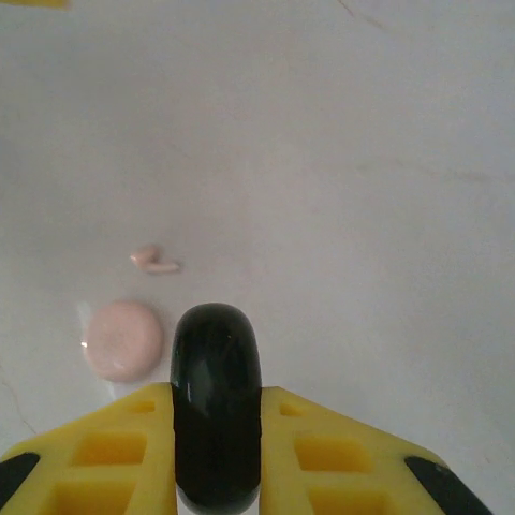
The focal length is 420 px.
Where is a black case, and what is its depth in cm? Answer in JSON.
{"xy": [215, 342], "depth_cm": 9.0}
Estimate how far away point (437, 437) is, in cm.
20.7
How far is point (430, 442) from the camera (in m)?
0.207
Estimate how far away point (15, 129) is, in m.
0.359
